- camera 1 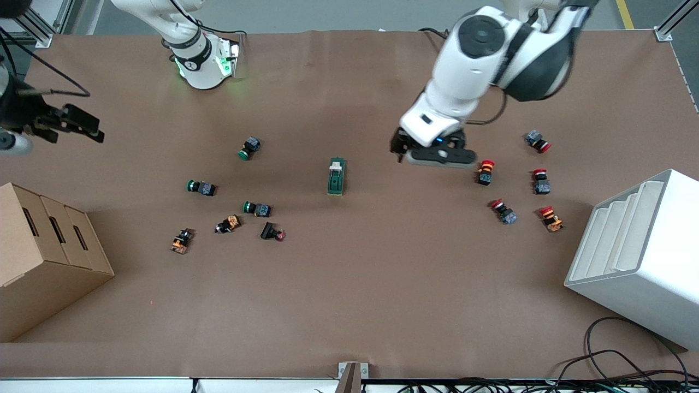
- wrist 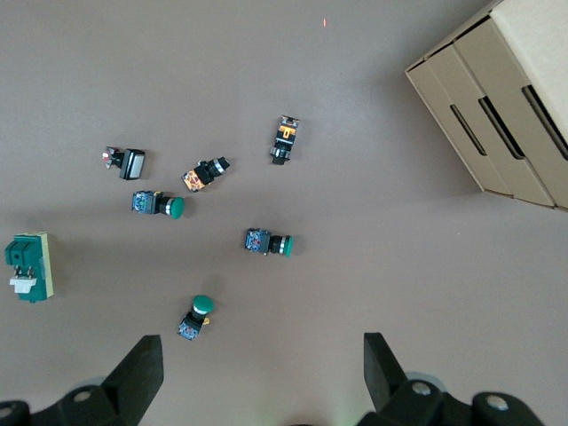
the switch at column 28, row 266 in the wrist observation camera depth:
23.0 inches.
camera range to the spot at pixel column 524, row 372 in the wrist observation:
25.3 inches.
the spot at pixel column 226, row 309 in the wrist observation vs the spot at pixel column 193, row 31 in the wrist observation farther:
The spot at pixel column 226, row 309 in the wrist observation.
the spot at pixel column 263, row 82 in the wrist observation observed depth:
21.8 inches.
